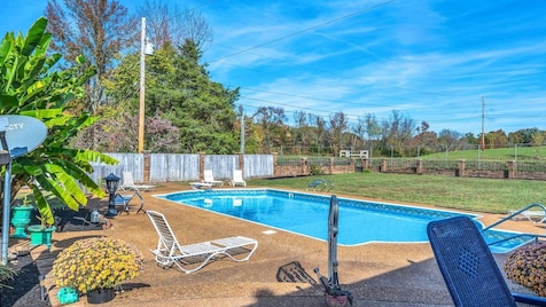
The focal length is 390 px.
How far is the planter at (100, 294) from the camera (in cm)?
392.8
